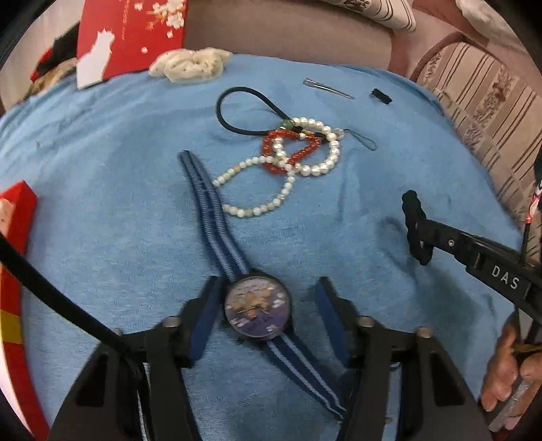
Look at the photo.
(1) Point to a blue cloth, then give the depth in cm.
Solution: (102, 210), 12.5 cm
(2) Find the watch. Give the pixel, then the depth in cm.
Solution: (258, 312), 10.1 cm
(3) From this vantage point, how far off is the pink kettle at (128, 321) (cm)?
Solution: I'd need a view that shows the pink kettle, and this one doesn't.
